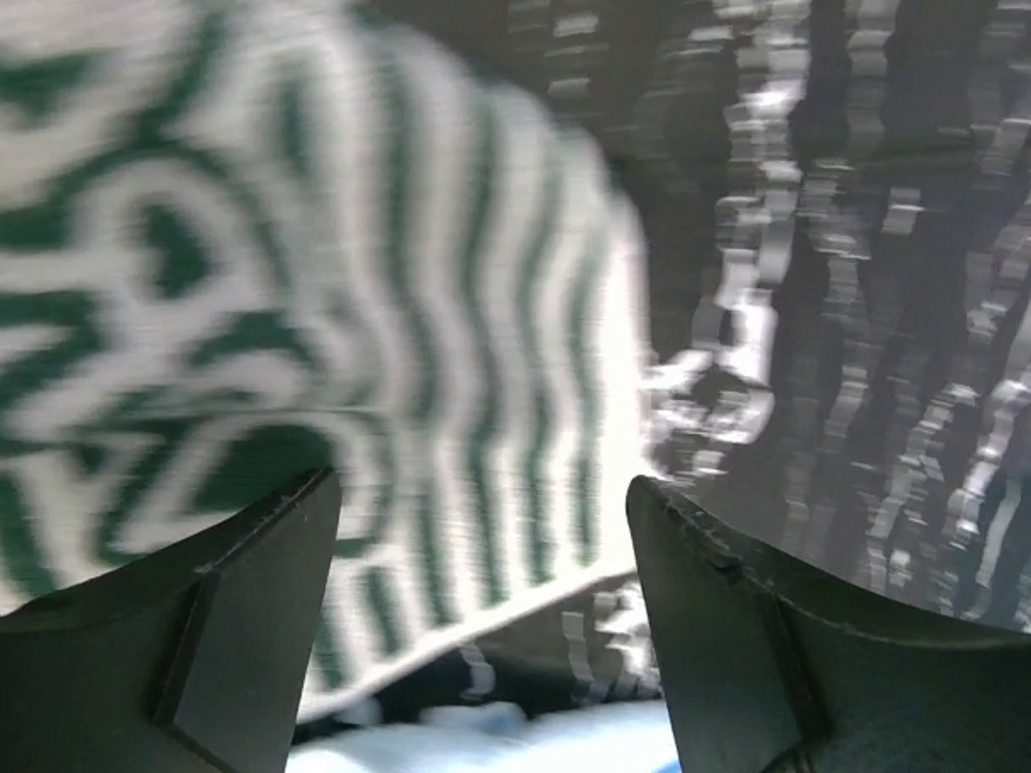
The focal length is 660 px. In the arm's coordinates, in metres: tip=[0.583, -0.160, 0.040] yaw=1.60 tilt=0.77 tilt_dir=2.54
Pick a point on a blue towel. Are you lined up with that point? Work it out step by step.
Blue towel: at (602, 753)
Going straight down, the gripper lands at: (435, 452)
Error right in the image: about 0.051 m
Error up in the image: about -0.106 m
Image right, in the arm's axes = (cos(yaw), sin(yaw)) = (cos(1.60), sin(1.60)) = (-0.029, 1.000)
Image up, in the arm's axes = (-sin(yaw), cos(yaw)) = (-1.000, -0.029)
Move = error right * image right + error up * image up = 0.051 * (-0.029, 1.000) + (-0.106) * (-1.000, -0.029) = (0.105, 0.054) m
Goal = tip + move = (0.583, -0.160) + (0.105, 0.054) = (0.688, -0.106) m
Distance to move = sqrt(0.105^2 + 0.054^2) = 0.118 m
Lined up (within 0.02 m)? 0.118 >= 0.02, so no
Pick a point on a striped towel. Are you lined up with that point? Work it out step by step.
Striped towel: at (263, 241)
Going straight down, the gripper lands at: (435, 452)
Error right in the image: about -0.039 m
Error up in the image: about 0.053 m
Image right, in the arm's axes = (cos(yaw), sin(yaw)) = (cos(1.60), sin(1.60)) = (-0.029, 1.000)
Image up, in the arm's axes = (-sin(yaw), cos(yaw)) = (-1.000, -0.029)
Move = error right * image right + error up * image up = -0.039 * (-0.029, 1.000) + 0.053 * (-1.000, -0.029) = (-0.052, -0.041) m
Goal = tip + move = (0.583, -0.160) + (-0.052, -0.041) = (0.531, -0.201) m
Distance to move = sqrt((-0.052)^2 + (-0.041)^2) = 0.066 m
Lined up (within 0.02 m)? 0.066 >= 0.02, so no
